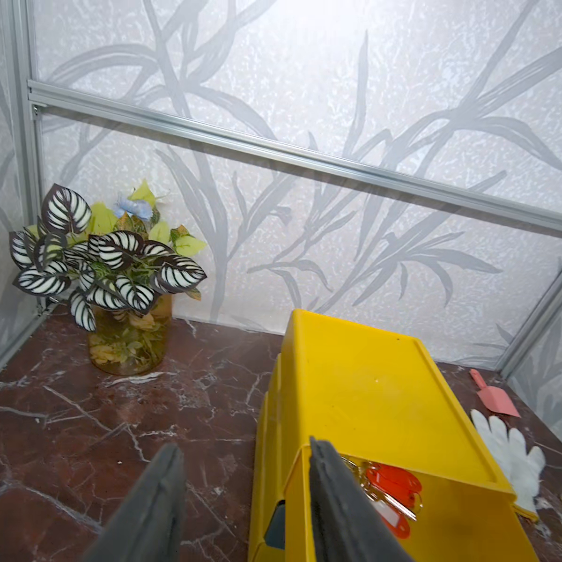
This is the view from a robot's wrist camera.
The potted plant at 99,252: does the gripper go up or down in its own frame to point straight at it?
To aim directly at the potted plant at 99,252, the end effector must shift, in its own frame, down.
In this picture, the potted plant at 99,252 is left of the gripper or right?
Horizontally, the potted plant at 99,252 is offset from the gripper to the left.
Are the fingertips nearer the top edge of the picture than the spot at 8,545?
Yes.
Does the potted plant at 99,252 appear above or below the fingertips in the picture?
In the picture, the potted plant at 99,252 is above the fingertips.
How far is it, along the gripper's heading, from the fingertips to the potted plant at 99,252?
Measured along the approach axis, the fingertips are short of the potted plant at 99,252 by 28.3 cm.
